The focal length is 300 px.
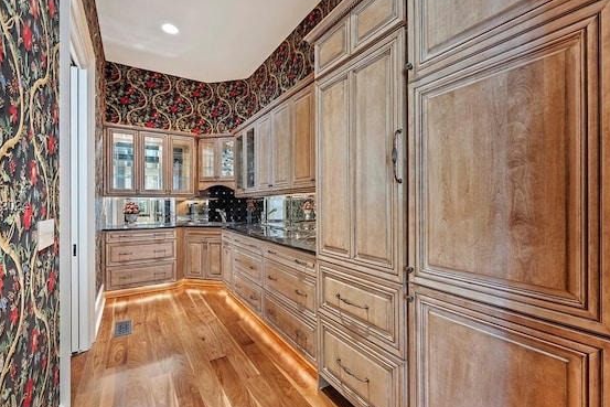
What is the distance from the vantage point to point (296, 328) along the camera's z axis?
2389mm

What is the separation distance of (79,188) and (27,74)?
186 cm

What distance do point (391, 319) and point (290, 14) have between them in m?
3.03

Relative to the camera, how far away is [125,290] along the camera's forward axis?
3.81 m

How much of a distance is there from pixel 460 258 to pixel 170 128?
14.8 feet

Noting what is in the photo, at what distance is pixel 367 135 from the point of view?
1.59 meters

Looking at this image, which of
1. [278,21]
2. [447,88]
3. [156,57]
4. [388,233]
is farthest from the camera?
[156,57]

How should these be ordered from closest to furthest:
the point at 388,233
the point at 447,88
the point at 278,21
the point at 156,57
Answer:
the point at 447,88, the point at 388,233, the point at 278,21, the point at 156,57

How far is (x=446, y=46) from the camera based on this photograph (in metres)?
1.21

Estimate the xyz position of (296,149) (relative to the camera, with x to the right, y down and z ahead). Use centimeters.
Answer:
(-9, -52, 294)

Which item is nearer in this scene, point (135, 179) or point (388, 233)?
point (388, 233)

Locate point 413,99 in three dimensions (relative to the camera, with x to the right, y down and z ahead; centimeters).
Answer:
(47, -45, 135)

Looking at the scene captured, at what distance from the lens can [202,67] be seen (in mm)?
4252

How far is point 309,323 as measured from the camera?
2.24m

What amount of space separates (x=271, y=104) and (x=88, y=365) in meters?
2.85

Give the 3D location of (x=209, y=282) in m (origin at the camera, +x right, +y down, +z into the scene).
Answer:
(-1.36, 1.12, 4.24)

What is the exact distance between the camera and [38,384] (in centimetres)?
116

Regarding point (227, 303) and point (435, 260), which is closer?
point (435, 260)

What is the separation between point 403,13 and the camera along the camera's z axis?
1.39 m

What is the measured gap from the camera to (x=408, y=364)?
1365 mm

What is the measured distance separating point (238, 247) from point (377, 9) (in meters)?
2.77

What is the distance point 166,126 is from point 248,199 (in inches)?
64.9

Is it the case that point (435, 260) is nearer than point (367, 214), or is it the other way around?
point (435, 260)
